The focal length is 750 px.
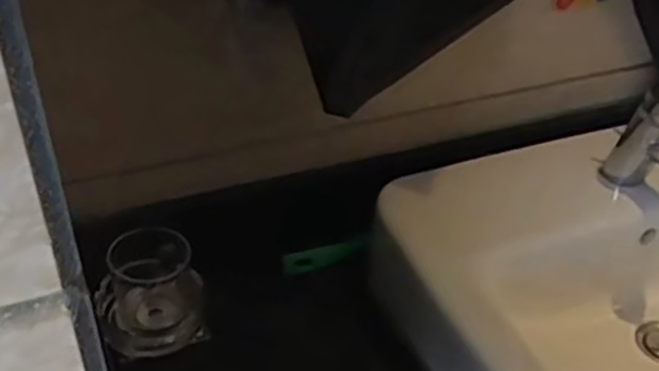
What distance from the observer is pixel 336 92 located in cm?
63.4

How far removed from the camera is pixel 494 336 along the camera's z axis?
0.649 m

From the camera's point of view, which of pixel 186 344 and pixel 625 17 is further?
pixel 625 17

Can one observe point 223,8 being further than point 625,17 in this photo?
No

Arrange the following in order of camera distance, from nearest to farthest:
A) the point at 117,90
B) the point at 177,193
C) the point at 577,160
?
the point at 117,90
the point at 177,193
the point at 577,160

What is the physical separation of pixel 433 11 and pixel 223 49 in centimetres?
19.8

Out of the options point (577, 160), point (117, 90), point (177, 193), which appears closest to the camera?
point (117, 90)

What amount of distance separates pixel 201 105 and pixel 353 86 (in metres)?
0.159

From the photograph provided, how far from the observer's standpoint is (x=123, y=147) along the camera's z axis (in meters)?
0.691

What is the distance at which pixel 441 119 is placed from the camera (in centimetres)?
83.5

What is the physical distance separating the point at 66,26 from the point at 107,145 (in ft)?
0.382

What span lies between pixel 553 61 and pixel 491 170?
161mm

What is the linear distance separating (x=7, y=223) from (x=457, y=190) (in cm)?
65.0

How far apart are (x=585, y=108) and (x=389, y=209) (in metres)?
0.322

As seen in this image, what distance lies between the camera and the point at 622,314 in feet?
2.659

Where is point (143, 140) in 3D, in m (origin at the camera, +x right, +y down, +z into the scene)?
(-0.175, -0.042, 0.698)

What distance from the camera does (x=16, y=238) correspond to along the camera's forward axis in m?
0.158

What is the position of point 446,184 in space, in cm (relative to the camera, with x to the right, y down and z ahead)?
(12.1, 0.0, 77.8)

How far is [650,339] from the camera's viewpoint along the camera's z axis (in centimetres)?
79.9

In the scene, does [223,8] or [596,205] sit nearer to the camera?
[223,8]

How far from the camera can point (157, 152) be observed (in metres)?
0.709

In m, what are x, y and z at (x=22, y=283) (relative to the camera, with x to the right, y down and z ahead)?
(-0.069, 0.022, 0.166)

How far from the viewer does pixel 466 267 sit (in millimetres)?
691
